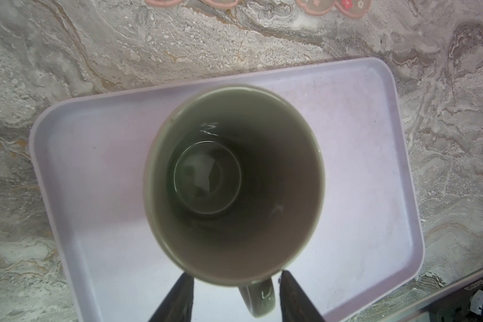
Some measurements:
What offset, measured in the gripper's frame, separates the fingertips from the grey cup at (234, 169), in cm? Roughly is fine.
0 centimetres left, 0 centimetres up, 11 centimetres forward.
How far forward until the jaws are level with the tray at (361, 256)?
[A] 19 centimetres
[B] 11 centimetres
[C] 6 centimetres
B
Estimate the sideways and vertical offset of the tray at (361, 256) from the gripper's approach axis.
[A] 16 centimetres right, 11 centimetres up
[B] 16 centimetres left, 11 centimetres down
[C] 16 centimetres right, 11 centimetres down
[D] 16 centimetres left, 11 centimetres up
C
